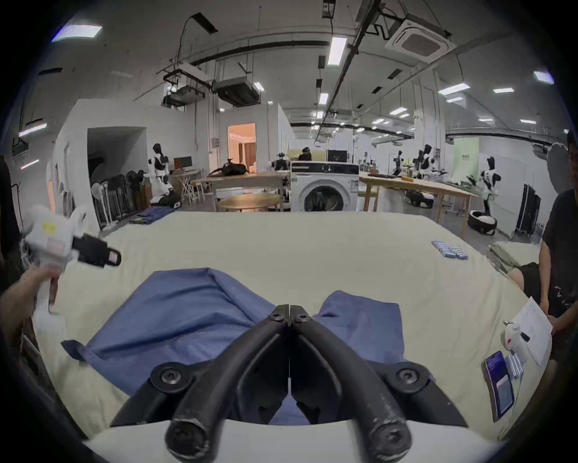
<question>what depth is the surface at (170, 222) at
Answer in cm.</question>
<answer>It's roughly 82.8 cm from the lens.</answer>
<question>Estimate the camera's range to the surface at (423, 140). Answer in cm.</question>
<answer>Estimated at 435.3 cm.</answer>
<question>is the surface at (182, 292) more distant from the lens than the surface at (417, 121)
(Y/N)</question>
<answer>N</answer>
<question>Give the depth of the surface at (143, 194) relative to the camera. Answer in cm.</question>
<answer>It's 345.7 cm away.</answer>
<question>How far is it from the surface at (423, 140) over to the surface at (423, 231)? Answer in cm.</question>
<answer>That's roughly 652.2 cm.</answer>
